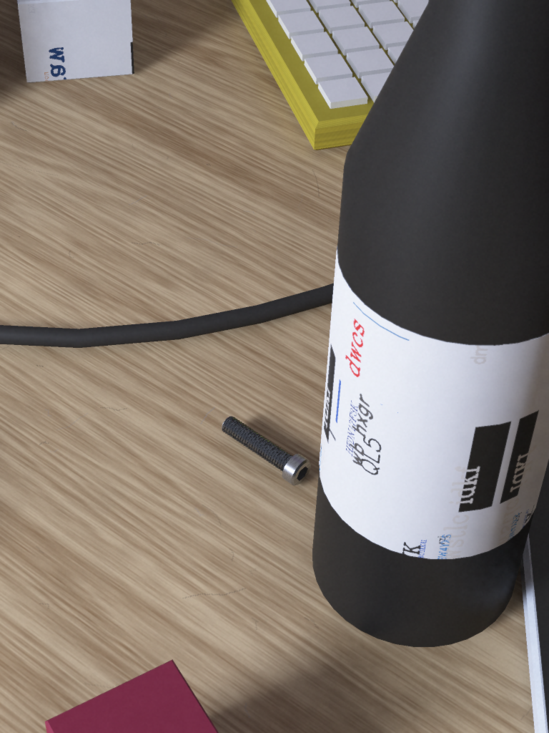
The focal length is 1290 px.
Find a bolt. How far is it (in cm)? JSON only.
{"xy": [269, 451], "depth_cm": 40.0}
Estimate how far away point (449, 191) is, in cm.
25.8
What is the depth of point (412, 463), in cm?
30.8
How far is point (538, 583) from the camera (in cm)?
36.5
